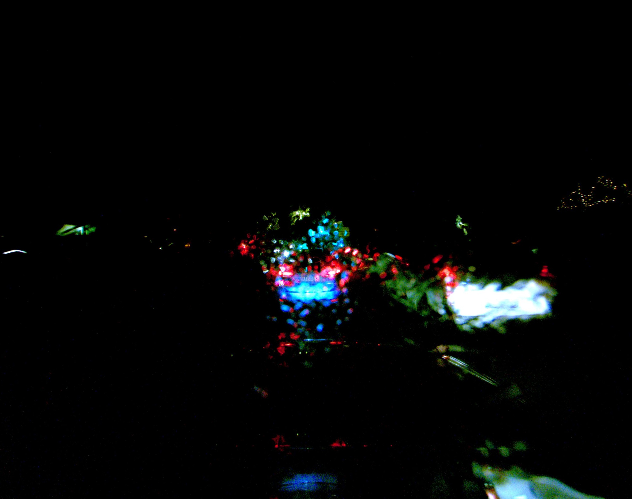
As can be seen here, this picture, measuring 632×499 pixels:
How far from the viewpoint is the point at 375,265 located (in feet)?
49.8

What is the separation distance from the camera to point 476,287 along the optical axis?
11.7 feet

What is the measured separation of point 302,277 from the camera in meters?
5.38

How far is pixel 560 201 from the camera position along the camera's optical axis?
15968mm

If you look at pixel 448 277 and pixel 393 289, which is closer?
pixel 448 277

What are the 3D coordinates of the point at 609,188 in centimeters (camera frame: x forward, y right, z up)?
(1309, 1602, 327)

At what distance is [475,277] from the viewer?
3.59 meters

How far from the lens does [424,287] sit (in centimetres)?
388

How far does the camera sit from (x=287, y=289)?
17.7ft

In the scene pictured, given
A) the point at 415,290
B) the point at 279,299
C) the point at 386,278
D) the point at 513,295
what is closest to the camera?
the point at 513,295

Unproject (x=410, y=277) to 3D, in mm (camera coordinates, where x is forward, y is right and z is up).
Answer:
(4951, 1884, -611)

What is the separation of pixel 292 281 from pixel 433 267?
2.94 m

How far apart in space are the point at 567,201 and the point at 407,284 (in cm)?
1786

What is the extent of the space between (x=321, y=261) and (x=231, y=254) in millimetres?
27160

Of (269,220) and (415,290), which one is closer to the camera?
(415,290)

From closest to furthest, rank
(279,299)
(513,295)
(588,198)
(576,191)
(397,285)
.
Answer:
(513,295) → (279,299) → (397,285) → (588,198) → (576,191)

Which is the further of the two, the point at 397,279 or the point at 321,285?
the point at 397,279

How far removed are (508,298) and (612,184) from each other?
17.0m

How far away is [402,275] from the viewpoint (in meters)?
5.52

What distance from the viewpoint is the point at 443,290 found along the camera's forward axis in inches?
144

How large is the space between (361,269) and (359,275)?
1.42ft

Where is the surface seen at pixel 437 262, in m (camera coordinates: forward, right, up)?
(3.90, 1.93, -0.23)

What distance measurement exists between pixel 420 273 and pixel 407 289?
979mm
